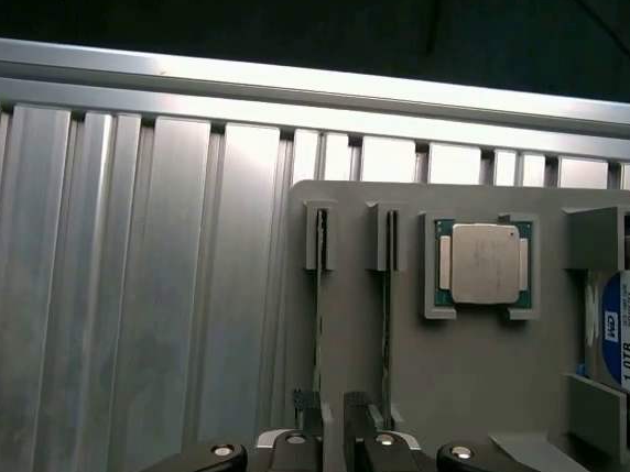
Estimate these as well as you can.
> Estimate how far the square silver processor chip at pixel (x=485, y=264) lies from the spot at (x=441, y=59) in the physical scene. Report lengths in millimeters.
approx. 1066 mm
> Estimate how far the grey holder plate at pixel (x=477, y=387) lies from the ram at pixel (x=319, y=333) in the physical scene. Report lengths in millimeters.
approx. 97 mm
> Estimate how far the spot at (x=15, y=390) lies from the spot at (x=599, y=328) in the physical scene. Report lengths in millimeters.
approx. 319 mm
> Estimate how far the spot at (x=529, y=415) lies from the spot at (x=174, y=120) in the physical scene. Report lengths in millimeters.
approx. 263 mm
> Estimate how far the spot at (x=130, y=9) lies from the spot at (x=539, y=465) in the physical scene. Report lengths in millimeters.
approx. 1258 mm
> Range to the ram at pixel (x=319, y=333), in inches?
approx. 8.8 in
